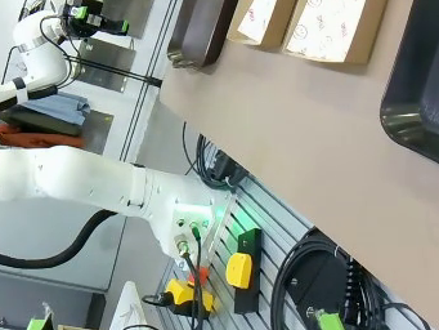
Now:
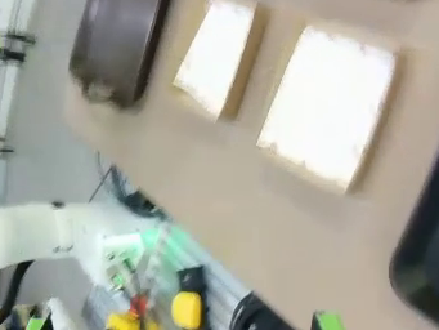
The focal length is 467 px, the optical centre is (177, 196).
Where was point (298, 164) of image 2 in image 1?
[316, 60]
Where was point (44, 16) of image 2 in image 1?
hidden
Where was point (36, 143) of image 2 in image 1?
hidden
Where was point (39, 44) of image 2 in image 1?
hidden
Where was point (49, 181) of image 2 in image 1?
hidden
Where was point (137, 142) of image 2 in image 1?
[207, 97]
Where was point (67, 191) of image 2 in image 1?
hidden
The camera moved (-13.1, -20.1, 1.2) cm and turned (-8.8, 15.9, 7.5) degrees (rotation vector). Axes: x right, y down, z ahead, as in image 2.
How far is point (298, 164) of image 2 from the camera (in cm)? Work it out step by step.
In image 1: (316, 60)
Lens distortion: too large to triangulate
Depth by eye ≈ 47.1 cm
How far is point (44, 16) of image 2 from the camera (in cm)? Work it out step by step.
In image 1: hidden, so can't triangulate
Depth by eye ≈ 366.9 cm
